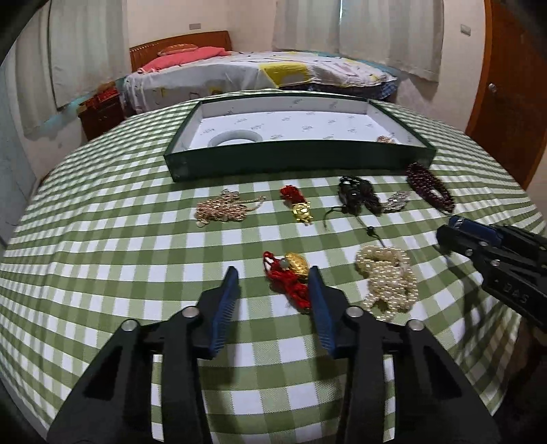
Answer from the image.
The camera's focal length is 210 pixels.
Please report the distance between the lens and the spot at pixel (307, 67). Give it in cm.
60.2 cm.

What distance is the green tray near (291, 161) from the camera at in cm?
20.1 cm.

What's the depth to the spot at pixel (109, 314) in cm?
10.4 cm.

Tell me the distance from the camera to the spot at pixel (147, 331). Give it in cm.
6.6 cm.

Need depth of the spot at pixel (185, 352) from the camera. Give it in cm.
5.5 cm.

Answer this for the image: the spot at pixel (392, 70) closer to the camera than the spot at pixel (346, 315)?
No.

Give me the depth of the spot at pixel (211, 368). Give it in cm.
9.0 cm.

